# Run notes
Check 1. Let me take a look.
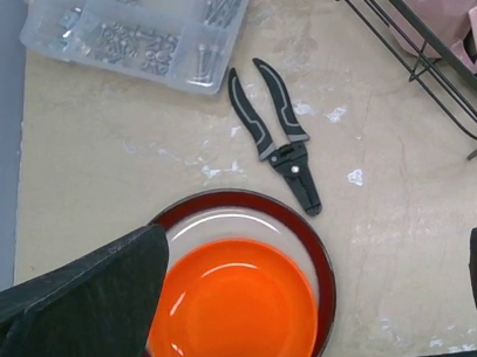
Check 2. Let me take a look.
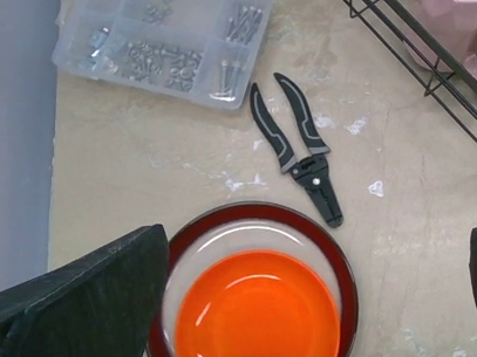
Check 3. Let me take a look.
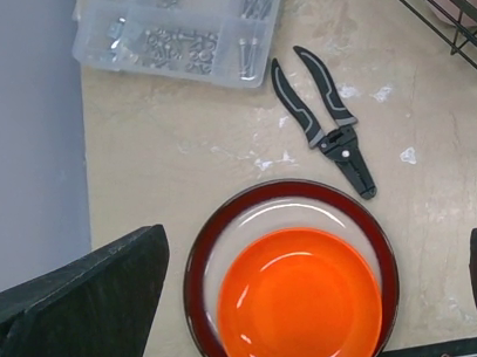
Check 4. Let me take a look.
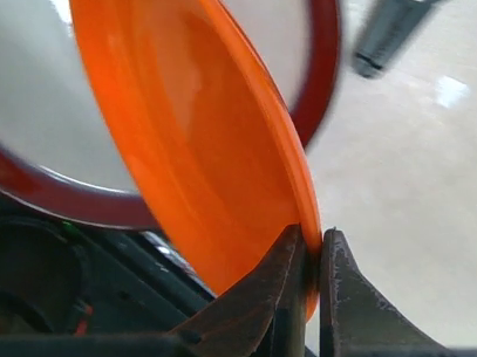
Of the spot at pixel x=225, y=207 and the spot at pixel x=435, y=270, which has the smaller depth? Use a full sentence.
Looking at the spot at pixel x=225, y=207 and the spot at pixel x=435, y=270, the camera sits closer to the spot at pixel x=225, y=207.
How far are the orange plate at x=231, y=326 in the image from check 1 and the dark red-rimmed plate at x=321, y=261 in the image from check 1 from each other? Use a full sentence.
The segment joining the orange plate at x=231, y=326 in the image from check 1 and the dark red-rimmed plate at x=321, y=261 in the image from check 1 has a length of 0.10 m.
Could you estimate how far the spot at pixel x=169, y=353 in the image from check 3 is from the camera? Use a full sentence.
By my estimate, the spot at pixel x=169, y=353 in the image from check 3 is 0.53 m from the camera.
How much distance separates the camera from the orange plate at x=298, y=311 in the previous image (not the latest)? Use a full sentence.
The camera is separated from the orange plate at x=298, y=311 in the previous image (not the latest) by 0.48 m.
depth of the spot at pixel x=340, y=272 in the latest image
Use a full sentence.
The picture puts the spot at pixel x=340, y=272 in the latest image at a depth of 0.10 m.
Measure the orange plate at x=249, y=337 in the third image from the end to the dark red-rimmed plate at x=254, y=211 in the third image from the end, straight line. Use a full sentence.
The orange plate at x=249, y=337 in the third image from the end and the dark red-rimmed plate at x=254, y=211 in the third image from the end sit about 0.12 m from each other.
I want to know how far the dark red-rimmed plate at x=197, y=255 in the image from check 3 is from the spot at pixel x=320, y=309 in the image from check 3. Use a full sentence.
The distance of the dark red-rimmed plate at x=197, y=255 in the image from check 3 from the spot at pixel x=320, y=309 in the image from check 3 is about 0.13 m.
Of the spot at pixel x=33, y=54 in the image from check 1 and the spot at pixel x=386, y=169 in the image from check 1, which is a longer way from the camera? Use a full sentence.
Of the spot at pixel x=33, y=54 in the image from check 1 and the spot at pixel x=386, y=169 in the image from check 1, the one with the larger depth is the spot at pixel x=33, y=54 in the image from check 1.
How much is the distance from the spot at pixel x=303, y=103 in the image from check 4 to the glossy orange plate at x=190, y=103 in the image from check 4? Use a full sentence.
The spot at pixel x=303, y=103 in the image from check 4 and the glossy orange plate at x=190, y=103 in the image from check 4 are 0.10 m apart.
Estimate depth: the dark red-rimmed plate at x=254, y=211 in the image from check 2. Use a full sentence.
The dark red-rimmed plate at x=254, y=211 in the image from check 2 sits 0.51 m from the camera.
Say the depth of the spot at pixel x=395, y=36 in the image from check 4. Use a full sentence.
The distance from the camera to the spot at pixel x=395, y=36 in the image from check 4 is 0.25 m.
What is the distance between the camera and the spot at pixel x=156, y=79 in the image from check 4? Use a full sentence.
The spot at pixel x=156, y=79 in the image from check 4 is at a depth of 0.18 m.
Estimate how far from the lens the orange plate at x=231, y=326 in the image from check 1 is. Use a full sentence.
The z-distance from the camera to the orange plate at x=231, y=326 in the image from check 1 is 0.48 m.
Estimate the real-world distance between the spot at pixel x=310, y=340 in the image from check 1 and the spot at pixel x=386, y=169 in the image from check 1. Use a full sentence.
Measured in 3D, the distance from the spot at pixel x=310, y=340 in the image from check 1 to the spot at pixel x=386, y=169 in the image from check 1 is 0.18 m.
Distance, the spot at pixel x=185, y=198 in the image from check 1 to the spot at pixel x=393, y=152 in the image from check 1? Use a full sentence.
In the real scene, the spot at pixel x=185, y=198 in the image from check 1 and the spot at pixel x=393, y=152 in the image from check 1 are separated by 0.21 m, point to point.
